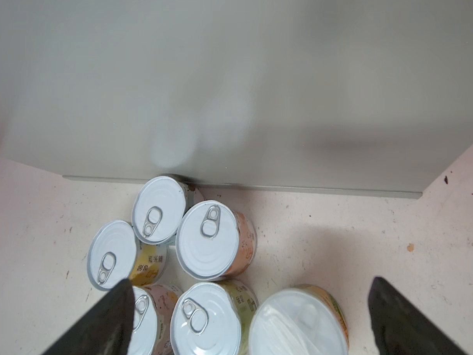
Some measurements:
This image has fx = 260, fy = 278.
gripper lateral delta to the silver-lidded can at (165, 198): left 9 cm
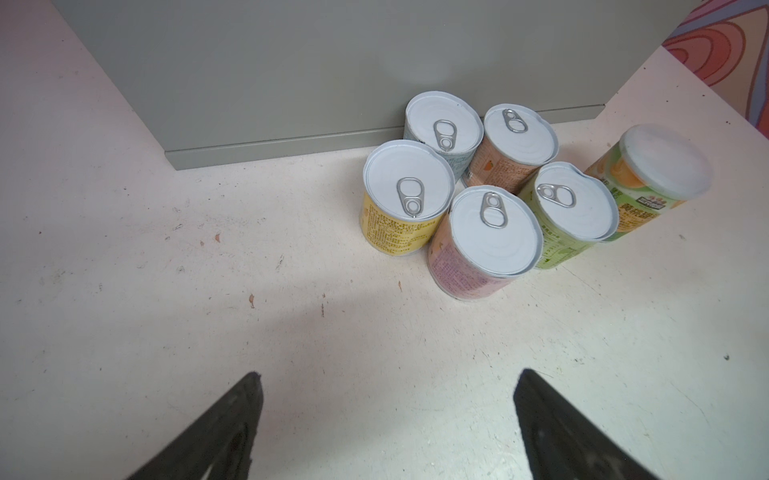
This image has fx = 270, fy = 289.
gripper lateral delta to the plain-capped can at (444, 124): right 6 cm
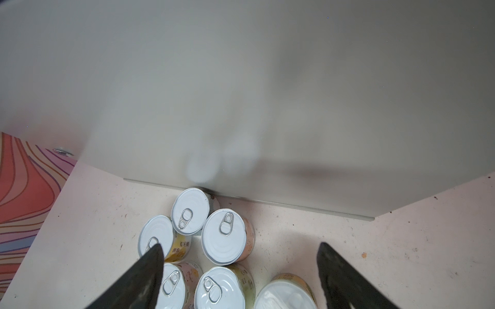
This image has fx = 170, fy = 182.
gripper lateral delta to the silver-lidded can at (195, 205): left 7 cm
